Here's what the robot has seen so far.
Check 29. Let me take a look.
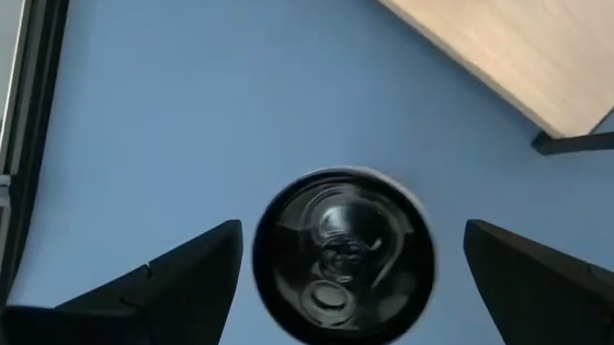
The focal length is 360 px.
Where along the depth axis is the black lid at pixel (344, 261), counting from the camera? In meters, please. 0.103
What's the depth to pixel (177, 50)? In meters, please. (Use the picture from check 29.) 0.282
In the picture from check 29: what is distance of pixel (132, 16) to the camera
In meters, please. 0.291
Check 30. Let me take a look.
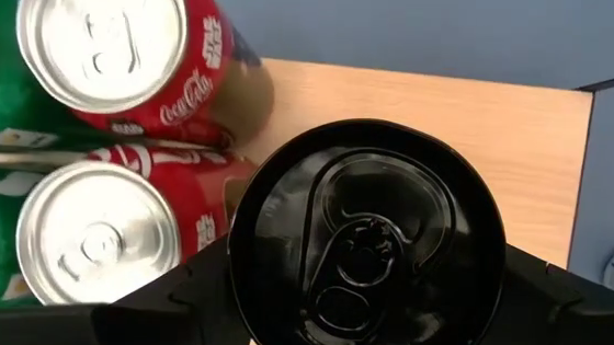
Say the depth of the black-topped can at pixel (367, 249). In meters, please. 0.079
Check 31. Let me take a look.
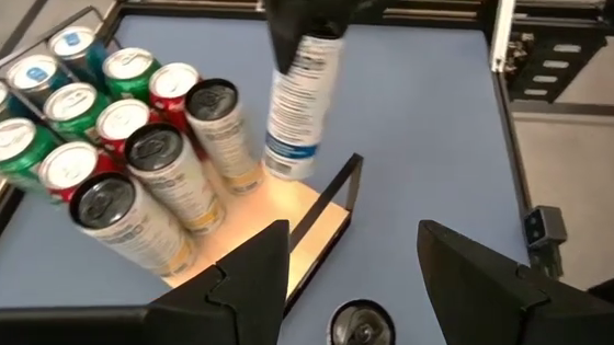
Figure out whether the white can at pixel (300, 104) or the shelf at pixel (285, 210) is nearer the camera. white can
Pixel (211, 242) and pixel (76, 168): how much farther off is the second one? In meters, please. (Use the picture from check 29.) 0.210
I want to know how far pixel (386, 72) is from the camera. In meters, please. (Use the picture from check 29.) 0.248
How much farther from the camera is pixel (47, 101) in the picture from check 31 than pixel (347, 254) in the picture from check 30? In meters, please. 0.320
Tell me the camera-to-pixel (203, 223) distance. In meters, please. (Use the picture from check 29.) 0.273
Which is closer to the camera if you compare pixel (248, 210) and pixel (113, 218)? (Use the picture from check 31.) pixel (113, 218)
